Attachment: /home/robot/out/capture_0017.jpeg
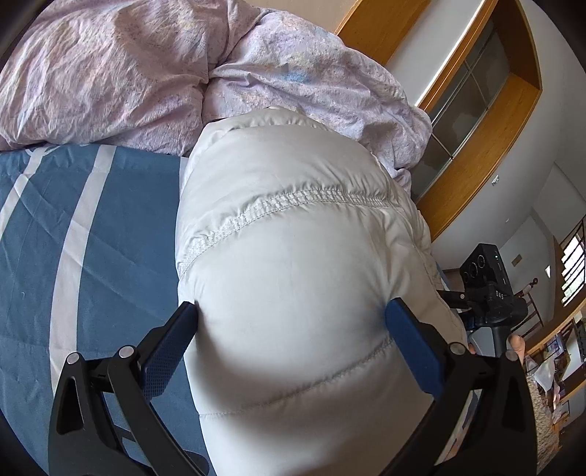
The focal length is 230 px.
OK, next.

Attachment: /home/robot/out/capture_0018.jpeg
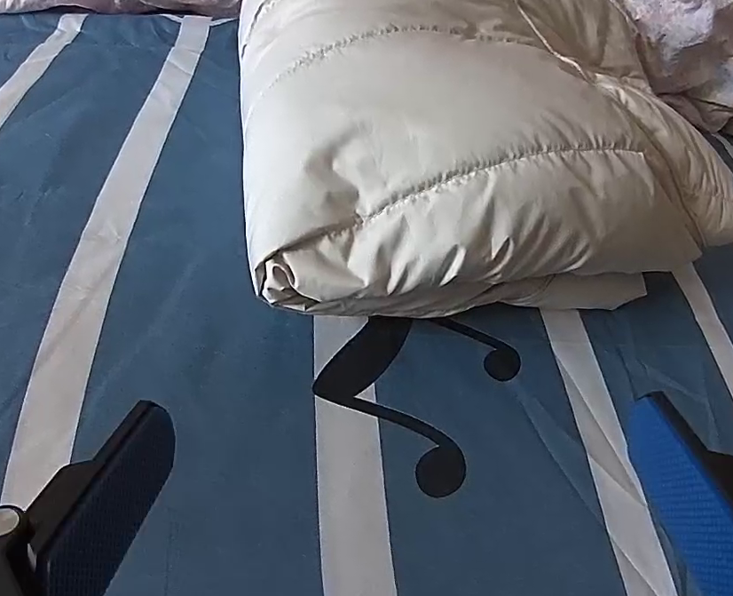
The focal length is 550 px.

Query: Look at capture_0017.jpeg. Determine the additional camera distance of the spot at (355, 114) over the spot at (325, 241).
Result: 246 millimetres
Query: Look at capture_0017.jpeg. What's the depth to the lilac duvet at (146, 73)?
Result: 190 millimetres
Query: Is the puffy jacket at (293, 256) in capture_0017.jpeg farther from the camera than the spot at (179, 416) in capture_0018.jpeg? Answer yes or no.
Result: no
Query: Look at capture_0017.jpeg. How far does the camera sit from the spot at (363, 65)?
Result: 322 millimetres
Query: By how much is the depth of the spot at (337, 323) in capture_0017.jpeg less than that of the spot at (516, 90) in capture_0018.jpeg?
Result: 135 millimetres
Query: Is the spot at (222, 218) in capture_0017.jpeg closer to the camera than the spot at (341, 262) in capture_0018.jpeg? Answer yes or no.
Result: yes
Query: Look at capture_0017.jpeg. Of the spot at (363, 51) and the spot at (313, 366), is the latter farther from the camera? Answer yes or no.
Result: no
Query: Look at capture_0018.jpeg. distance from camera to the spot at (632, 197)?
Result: 236 millimetres
